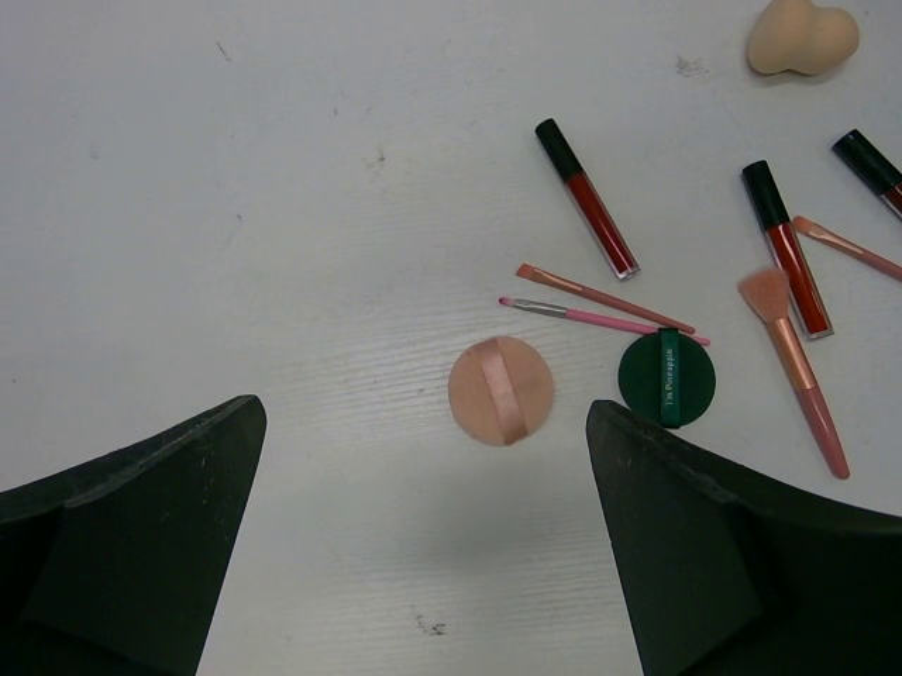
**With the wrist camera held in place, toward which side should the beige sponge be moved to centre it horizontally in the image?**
left

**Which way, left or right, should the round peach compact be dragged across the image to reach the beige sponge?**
right

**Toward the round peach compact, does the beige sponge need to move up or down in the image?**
down

